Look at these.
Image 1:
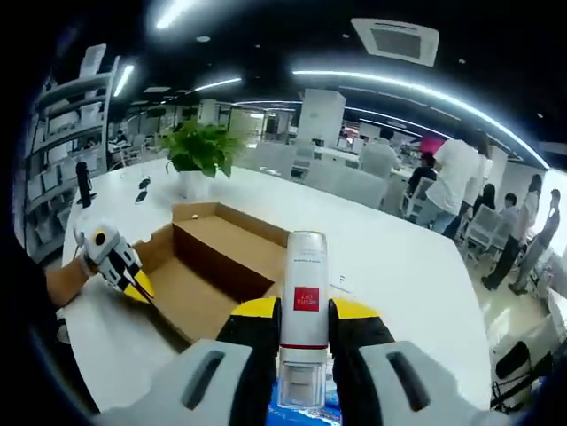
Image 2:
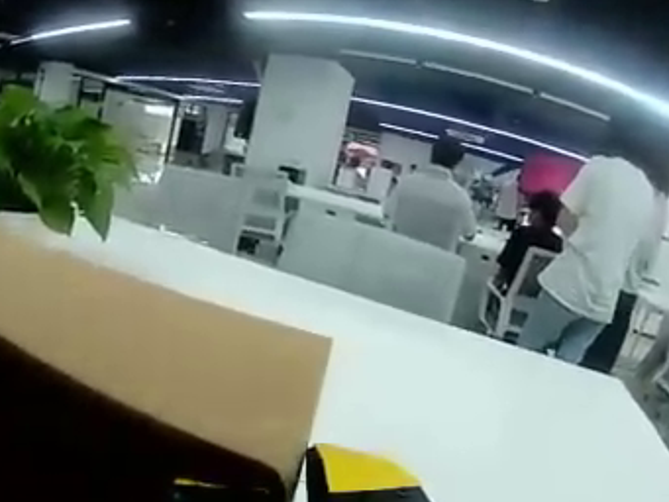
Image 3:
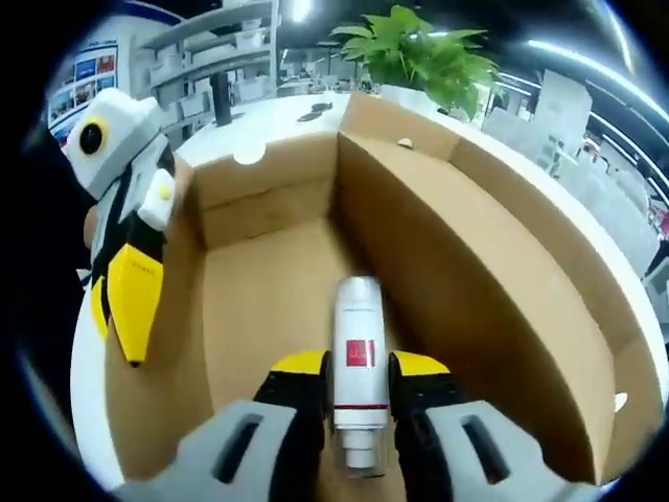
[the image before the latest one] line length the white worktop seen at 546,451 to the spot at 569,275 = 1.408 metres
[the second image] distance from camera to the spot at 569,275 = 1.654 metres
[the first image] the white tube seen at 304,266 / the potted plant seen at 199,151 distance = 0.670 metres
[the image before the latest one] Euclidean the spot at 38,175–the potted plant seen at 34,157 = 0.031 metres
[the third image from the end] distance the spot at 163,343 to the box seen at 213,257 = 0.202 metres
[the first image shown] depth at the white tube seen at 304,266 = 0.126 metres
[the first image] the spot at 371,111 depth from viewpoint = 4.169 metres
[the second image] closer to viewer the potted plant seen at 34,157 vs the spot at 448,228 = The potted plant seen at 34,157
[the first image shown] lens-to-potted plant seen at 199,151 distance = 0.608 metres
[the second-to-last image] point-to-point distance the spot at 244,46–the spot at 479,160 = 3.253 metres
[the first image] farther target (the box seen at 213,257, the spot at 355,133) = The spot at 355,133
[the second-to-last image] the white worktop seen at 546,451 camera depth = 0.482 metres
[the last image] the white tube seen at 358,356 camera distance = 0.114 metres
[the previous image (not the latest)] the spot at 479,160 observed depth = 4.871 metres
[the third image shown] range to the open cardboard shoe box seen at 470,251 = 0.080 metres
